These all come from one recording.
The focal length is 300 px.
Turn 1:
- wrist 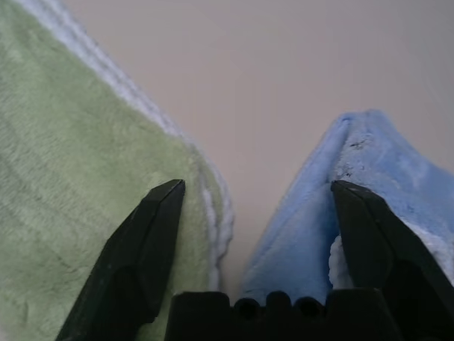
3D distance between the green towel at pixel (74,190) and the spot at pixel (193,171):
5.8 cm
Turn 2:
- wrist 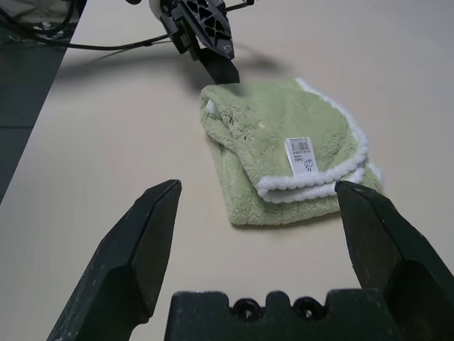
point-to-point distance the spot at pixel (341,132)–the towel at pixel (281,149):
7.5 cm
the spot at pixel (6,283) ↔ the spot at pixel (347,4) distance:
70.9 cm
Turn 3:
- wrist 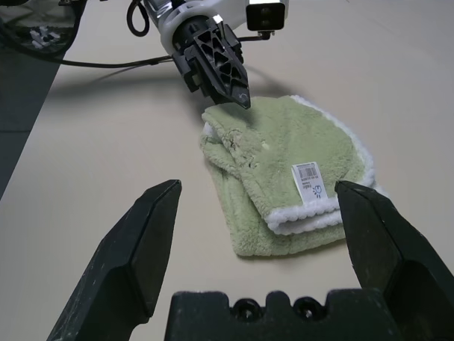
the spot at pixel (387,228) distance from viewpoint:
8.3 cm
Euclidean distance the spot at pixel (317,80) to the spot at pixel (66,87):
31.3 cm
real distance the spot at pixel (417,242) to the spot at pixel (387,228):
0.8 cm
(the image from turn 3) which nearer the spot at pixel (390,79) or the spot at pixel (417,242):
The spot at pixel (417,242)
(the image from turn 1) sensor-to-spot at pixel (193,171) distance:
15.3 cm
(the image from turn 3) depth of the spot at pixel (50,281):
18.2 cm
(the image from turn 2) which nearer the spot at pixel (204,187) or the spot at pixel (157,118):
The spot at pixel (204,187)
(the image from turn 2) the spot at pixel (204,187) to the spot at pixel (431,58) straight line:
44.2 cm
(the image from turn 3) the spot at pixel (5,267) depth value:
18.5 cm
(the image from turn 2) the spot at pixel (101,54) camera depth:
40.1 cm
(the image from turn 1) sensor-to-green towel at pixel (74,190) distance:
14.0 cm
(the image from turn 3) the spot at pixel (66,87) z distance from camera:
32.6 cm
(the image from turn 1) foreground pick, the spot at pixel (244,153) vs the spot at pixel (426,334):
The spot at pixel (426,334)
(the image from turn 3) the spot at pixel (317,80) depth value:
39.2 cm
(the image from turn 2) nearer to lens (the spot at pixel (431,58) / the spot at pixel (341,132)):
The spot at pixel (341,132)
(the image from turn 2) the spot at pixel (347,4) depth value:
59.8 cm
